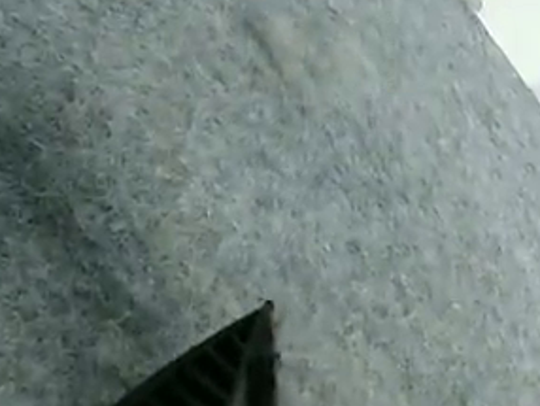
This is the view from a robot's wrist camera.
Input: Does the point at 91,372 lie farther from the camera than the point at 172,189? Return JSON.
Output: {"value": false}
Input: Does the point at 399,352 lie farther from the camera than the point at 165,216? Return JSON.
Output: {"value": true}
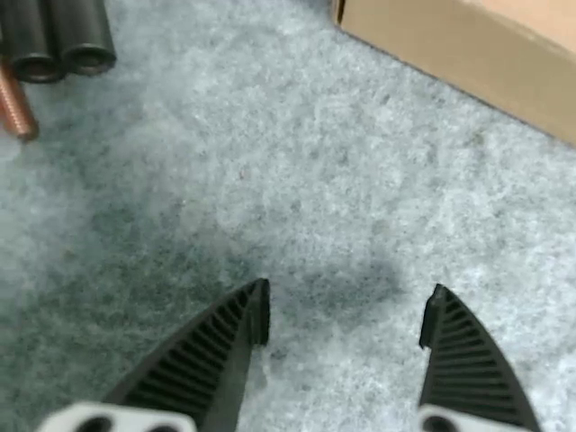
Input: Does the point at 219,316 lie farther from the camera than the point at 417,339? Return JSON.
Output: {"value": false}
